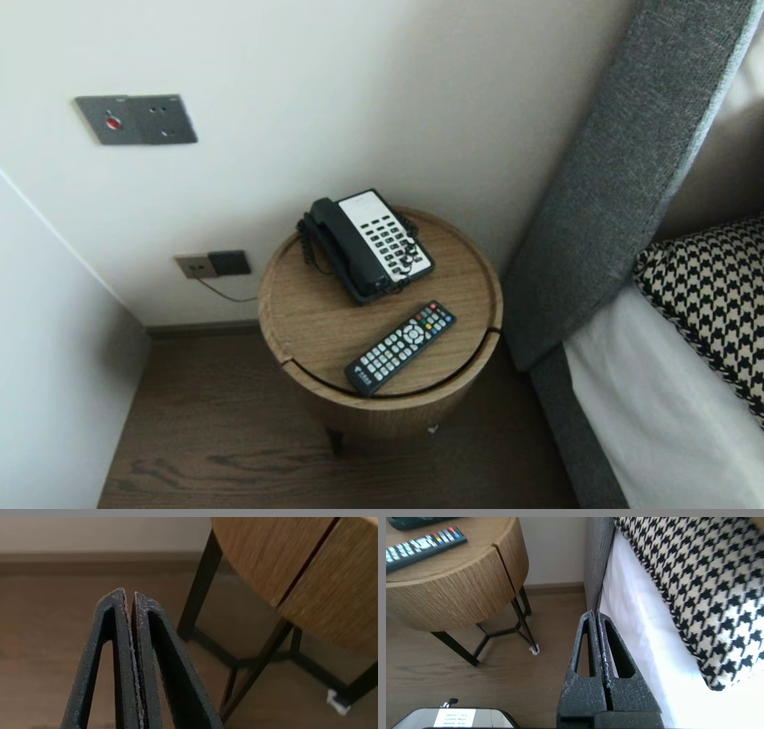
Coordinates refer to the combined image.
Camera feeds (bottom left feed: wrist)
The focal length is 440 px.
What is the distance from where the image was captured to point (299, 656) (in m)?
0.997

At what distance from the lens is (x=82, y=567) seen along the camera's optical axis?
1021 millimetres

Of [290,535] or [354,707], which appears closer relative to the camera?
[290,535]

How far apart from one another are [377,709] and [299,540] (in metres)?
0.679

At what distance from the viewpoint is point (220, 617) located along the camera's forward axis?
41.99 inches

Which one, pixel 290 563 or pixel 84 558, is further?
pixel 84 558

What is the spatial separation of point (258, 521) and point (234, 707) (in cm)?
39.4

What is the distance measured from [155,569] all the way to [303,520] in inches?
25.76

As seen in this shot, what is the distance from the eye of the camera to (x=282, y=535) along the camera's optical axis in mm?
470

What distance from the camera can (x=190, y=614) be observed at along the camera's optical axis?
0.928 metres

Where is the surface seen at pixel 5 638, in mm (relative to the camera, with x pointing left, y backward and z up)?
(404, -917, -36)

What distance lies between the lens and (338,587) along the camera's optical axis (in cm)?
46.2

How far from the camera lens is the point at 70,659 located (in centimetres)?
92.8

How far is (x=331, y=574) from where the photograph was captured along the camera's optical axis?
0.457 meters

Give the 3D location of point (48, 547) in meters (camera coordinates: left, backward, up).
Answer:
(0.320, -0.962, 0.173)

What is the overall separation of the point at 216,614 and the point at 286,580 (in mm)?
575

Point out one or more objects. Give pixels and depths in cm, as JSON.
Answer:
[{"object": "table", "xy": [336, 567], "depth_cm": 44.8}]
